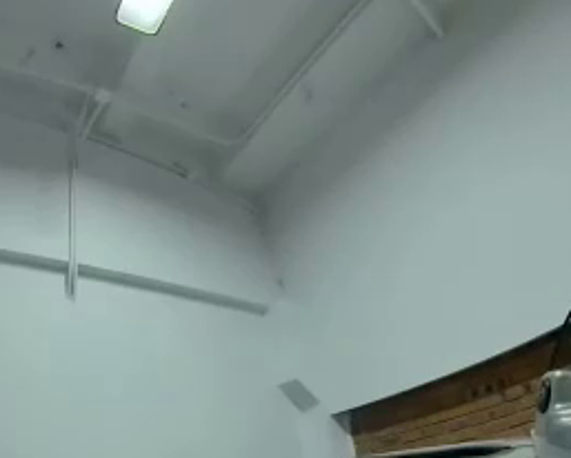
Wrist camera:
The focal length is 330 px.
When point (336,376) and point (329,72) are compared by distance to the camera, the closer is point (336,376).
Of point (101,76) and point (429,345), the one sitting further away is point (101,76).
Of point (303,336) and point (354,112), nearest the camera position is point (303,336).
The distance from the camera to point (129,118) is 2.2m.
